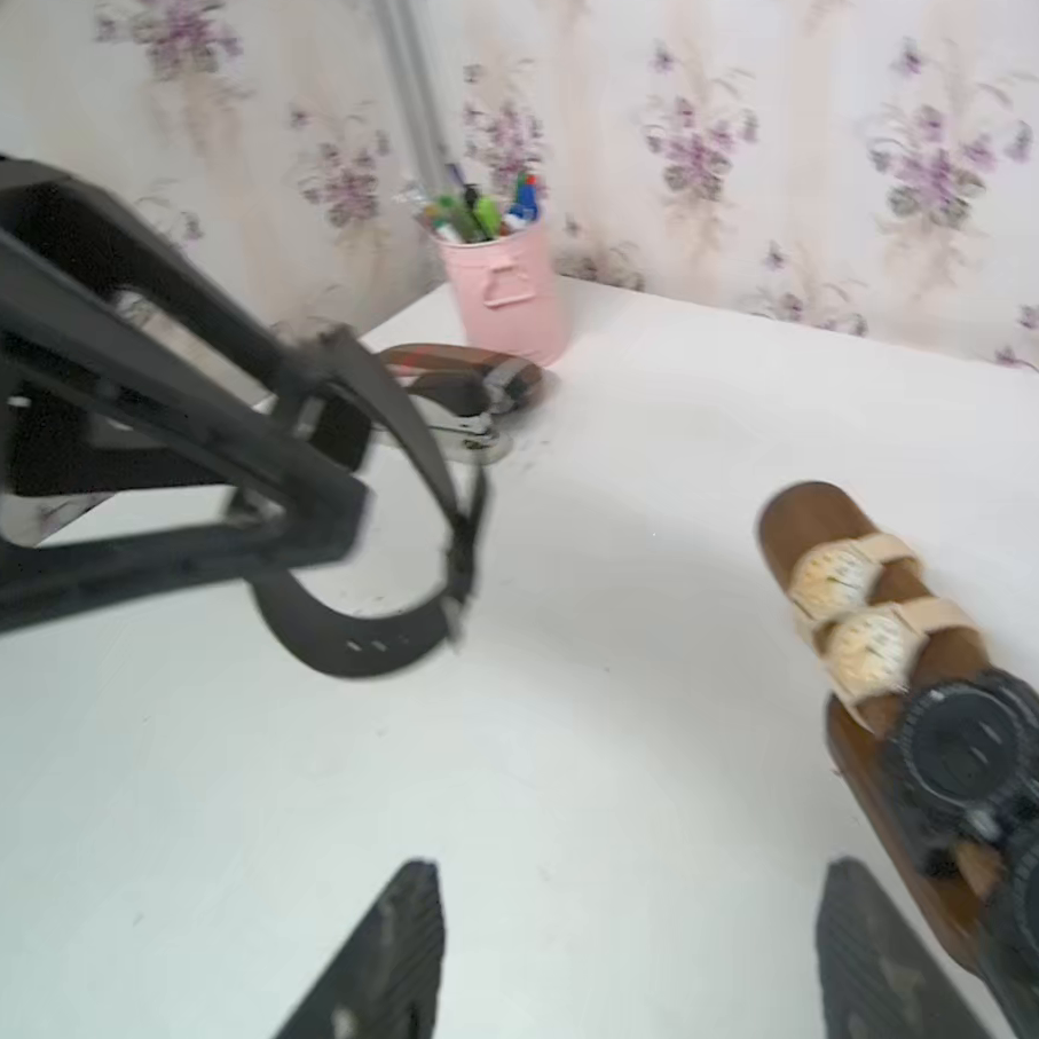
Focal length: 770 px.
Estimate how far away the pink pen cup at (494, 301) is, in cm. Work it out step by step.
Physical size ≈ 8.3 cm
Edges: (458, 309), (556, 288)
Size in the image = √((556 - 458)² + (309 - 288)²) = 100 px
Distance = focal length · physical size / size in the image = 770 · 8.3 / 100 = 63.9 cm
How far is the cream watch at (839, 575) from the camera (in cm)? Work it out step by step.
Physical size ≈ 5.4 cm
Edges: (794, 604), (898, 539)
Size in the image = √((898 - 794)² + (604 - 539)²) = 123 px
Distance = focal length · physical size / size in the image = 770 · 5.4 / 123 = 33.8 cm
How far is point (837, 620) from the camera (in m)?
0.32
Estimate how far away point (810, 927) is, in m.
0.31
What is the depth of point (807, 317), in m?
0.70
